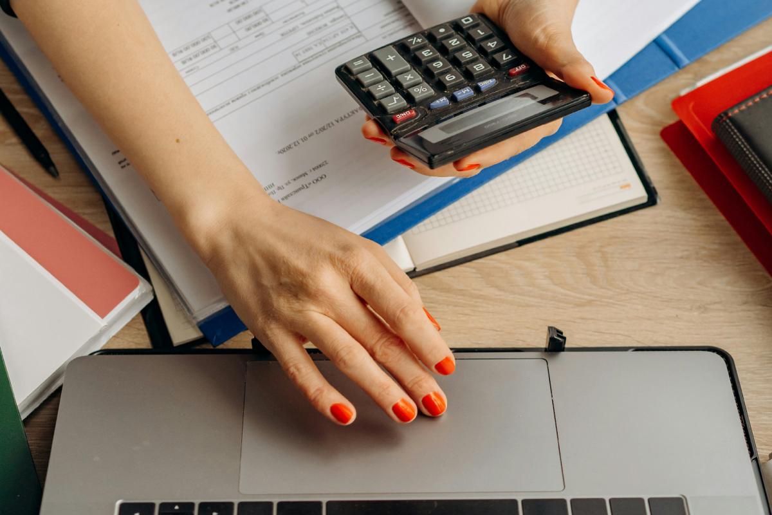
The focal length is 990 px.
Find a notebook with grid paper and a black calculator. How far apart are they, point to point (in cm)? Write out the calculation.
Notebook with grid paper: pixel (535, 200), depth ≈ 53.1 cm
Black calculator: pixel (455, 90), depth ≈ 48.9 cm
Offset across the image ≈ 6.9 cm
Depth offset = 53.1 - 48.9 = 4.2 cm
Total distance = √(offset across the image² + depth offset²) = √(6.9² + 4.2²) = 8.1 cm
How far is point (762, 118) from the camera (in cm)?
51.2
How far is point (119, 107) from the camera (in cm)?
50.3
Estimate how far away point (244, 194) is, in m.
0.49
